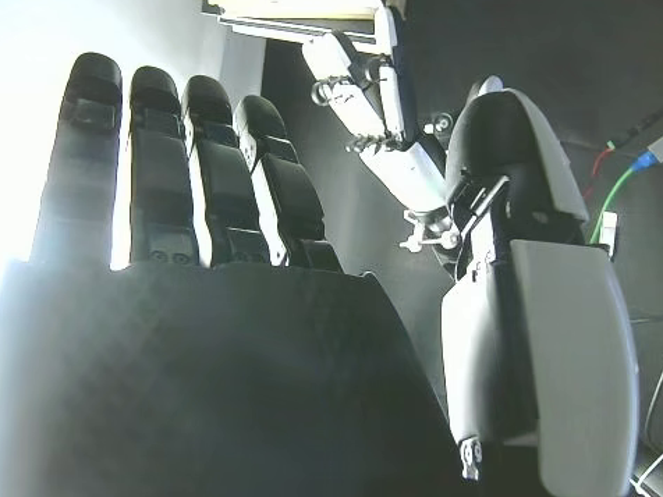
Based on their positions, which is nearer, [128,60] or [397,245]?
[128,60]

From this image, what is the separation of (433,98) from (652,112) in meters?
0.39

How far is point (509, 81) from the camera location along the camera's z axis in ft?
2.74

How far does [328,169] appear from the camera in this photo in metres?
0.88

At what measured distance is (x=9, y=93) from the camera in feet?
1.39

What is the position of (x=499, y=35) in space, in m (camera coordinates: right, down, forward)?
(0.303, -0.384, 0.833)

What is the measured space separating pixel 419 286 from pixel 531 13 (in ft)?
1.75

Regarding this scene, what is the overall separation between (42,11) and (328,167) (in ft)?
1.73

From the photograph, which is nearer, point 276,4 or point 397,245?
point 276,4

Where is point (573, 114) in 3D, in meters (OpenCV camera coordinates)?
(0.436, -0.242, 0.834)

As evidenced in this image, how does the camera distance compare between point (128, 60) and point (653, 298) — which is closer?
point (128, 60)

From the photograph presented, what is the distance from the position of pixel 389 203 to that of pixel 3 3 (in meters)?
0.64

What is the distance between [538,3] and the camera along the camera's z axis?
828 millimetres

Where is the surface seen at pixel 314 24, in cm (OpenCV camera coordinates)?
(-1.7, -21.3, 44.0)

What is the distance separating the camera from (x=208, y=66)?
2.037 feet

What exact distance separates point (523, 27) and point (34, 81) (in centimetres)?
78.0

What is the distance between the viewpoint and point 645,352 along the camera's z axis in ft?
2.83

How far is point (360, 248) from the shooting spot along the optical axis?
88.6 centimetres

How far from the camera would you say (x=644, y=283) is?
850 millimetres

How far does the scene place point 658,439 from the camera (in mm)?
859

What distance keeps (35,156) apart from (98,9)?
166mm
